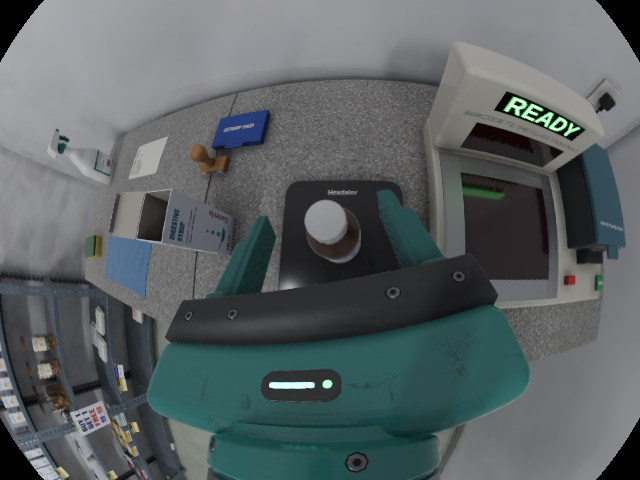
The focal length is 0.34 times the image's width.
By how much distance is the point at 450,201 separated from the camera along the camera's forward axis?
0.824 ft

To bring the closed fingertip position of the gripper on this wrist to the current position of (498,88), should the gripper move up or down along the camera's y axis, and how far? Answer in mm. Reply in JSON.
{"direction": "up", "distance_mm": 131}

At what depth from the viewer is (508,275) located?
220mm

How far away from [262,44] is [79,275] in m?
1.850

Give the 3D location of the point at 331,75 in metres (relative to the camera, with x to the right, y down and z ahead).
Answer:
(0.023, -0.335, 0.363)

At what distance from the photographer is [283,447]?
2.6cm

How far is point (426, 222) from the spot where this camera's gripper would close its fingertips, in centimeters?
20.8

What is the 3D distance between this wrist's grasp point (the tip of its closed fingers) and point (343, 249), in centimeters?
4.8

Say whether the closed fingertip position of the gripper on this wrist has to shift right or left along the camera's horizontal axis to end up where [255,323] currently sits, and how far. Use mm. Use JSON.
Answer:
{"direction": "left", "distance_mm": 22}

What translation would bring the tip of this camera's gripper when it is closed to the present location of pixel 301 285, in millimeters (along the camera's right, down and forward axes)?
(-28, 79, 143)

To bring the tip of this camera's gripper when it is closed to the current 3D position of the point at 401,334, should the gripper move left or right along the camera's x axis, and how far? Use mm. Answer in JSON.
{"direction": "right", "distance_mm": 17}

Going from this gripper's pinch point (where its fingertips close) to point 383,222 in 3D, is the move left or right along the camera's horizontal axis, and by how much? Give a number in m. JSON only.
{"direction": "right", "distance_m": 0.038}

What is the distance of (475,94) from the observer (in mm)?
149

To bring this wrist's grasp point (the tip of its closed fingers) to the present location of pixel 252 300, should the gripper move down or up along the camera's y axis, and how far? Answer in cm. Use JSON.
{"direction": "down", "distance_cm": 3.7}

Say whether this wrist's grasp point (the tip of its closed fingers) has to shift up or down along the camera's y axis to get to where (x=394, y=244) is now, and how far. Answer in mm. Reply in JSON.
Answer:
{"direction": "down", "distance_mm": 20}

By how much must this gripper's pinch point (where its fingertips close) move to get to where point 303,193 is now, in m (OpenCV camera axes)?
(-0.026, -0.050, 0.162)

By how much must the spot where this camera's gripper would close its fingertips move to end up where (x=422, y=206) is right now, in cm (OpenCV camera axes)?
(14.8, -3.2, 14.7)

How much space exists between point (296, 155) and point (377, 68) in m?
0.244

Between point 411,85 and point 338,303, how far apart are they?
45.4 centimetres

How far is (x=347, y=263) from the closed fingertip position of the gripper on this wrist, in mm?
149
